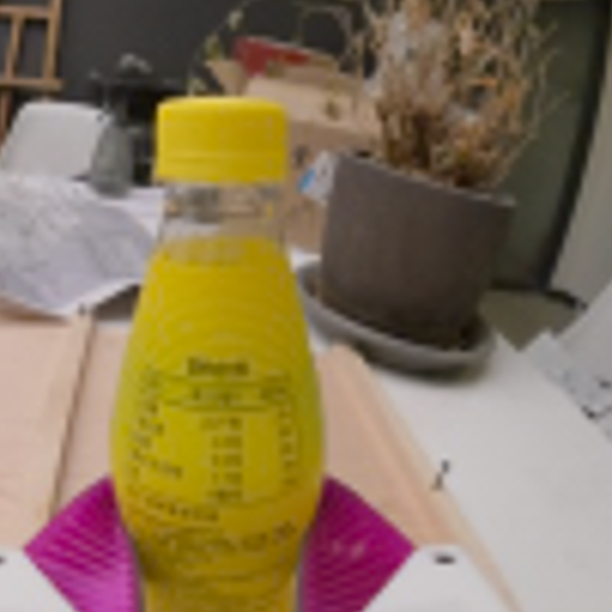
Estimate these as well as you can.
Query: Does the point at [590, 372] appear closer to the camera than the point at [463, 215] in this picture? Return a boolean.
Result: False
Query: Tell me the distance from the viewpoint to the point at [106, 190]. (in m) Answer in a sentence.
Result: The depth is 0.922 m.
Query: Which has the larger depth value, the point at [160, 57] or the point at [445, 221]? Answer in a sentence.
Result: The farther one is the point at [160, 57].
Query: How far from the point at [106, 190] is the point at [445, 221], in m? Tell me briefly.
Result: Estimated: 0.661 m.
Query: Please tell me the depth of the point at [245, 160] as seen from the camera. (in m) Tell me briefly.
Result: Looks like 0.103 m.
